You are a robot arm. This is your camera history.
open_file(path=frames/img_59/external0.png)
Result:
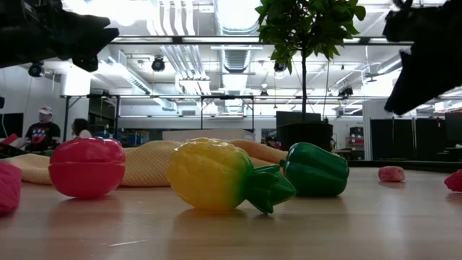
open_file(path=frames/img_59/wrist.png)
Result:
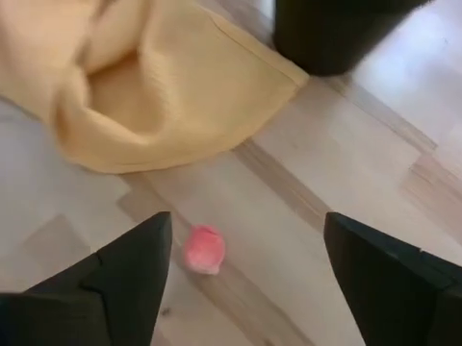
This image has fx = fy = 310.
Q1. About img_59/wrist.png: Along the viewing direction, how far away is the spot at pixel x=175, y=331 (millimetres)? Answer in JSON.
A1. {"estimate_mm": 188}

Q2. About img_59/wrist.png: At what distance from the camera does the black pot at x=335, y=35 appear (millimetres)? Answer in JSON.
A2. {"estimate_mm": 206}

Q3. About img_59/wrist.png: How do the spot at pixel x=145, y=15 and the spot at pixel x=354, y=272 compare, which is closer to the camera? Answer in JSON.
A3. {"estimate": "spot at pixel x=354, y=272"}

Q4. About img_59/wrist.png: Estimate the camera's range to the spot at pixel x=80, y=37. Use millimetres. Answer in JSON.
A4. {"estimate_mm": 212}

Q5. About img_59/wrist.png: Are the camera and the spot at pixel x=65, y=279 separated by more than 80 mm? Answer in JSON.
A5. {"estimate": false}

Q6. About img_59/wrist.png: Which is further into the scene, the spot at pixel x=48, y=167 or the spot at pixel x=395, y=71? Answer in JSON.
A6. {"estimate": "spot at pixel x=395, y=71"}

